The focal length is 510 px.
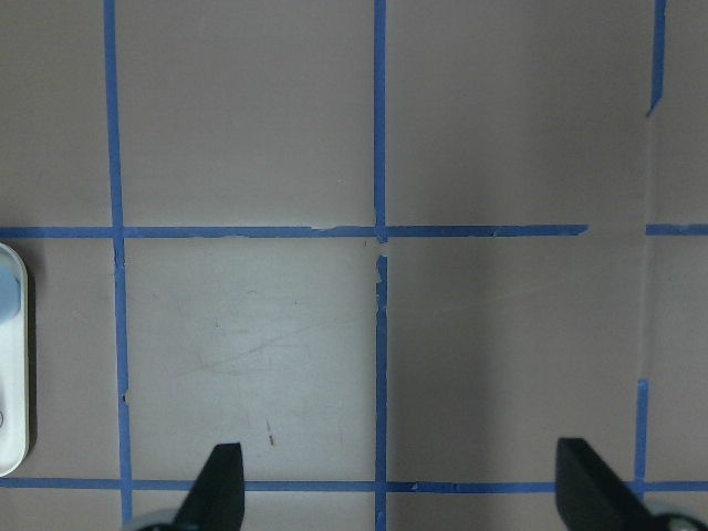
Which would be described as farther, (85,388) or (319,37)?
(85,388)

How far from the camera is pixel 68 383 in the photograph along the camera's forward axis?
47.9 cm

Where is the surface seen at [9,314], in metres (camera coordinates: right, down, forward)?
(-0.314, 0.043, 0.461)

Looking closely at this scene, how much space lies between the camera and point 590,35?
0.446m

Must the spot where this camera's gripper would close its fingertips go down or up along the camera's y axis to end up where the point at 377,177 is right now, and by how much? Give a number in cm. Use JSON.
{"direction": "up", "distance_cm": 13.8}

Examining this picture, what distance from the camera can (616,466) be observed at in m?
0.476

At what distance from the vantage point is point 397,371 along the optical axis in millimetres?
473

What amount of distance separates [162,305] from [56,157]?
6.42 inches

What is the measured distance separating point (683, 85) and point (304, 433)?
1.509ft

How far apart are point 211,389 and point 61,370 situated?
0.467 feet

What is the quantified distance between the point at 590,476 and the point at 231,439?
412 millimetres

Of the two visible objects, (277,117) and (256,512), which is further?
(256,512)

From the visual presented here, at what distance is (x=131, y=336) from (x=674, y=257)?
0.500m

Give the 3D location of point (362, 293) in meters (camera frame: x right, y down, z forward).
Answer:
(0.005, 0.024, 0.467)

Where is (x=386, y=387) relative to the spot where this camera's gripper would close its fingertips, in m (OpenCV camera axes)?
(0.015, 0.054, 0.314)

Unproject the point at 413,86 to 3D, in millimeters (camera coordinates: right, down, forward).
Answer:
(49, -159, 452)

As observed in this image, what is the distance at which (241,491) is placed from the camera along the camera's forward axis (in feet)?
0.474

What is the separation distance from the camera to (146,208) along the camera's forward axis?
18.29 inches

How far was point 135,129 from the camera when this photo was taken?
0.459 meters

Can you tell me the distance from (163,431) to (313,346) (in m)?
0.164

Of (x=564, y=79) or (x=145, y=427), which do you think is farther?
(x=145, y=427)

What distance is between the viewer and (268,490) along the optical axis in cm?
48.4

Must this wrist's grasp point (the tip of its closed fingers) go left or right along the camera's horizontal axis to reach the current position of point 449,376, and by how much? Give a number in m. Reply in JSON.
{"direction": "right", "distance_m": 0.073}

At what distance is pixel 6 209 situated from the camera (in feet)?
1.530

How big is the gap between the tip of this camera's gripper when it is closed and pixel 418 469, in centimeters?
34.8
